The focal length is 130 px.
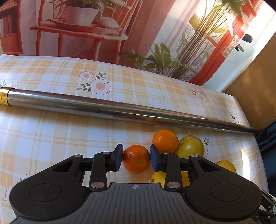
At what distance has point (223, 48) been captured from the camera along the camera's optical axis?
46.2 centimetres

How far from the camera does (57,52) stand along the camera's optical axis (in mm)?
481

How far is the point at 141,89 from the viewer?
10.10 inches

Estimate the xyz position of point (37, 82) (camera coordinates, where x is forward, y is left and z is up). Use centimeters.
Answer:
(17.9, 17.9, 6.3)

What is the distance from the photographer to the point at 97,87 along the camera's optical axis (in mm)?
219

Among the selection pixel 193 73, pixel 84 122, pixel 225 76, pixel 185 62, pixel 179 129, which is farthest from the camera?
pixel 225 76

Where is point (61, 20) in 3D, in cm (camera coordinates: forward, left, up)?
(34.9, 30.6, 39.7)

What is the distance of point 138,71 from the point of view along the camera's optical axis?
30.2 centimetres

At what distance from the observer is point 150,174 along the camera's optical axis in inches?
6.51

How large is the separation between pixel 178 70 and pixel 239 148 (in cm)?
46.4

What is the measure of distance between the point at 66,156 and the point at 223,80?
2.974 ft

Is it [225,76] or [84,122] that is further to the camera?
[225,76]

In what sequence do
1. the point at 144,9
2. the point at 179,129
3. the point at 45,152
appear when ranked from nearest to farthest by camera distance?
the point at 45,152, the point at 179,129, the point at 144,9

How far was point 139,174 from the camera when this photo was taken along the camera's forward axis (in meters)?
0.162

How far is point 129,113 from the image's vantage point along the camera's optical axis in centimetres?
18.4

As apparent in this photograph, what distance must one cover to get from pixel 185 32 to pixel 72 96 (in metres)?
0.521

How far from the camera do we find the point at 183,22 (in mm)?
397

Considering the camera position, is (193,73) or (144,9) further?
(193,73)

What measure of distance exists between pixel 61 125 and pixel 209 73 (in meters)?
0.713

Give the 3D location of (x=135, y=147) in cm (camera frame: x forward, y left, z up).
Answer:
(14.3, 0.0, -3.5)

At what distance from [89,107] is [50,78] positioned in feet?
0.379

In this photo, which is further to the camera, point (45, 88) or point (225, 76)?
point (225, 76)

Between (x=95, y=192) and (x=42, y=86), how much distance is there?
0.690 ft
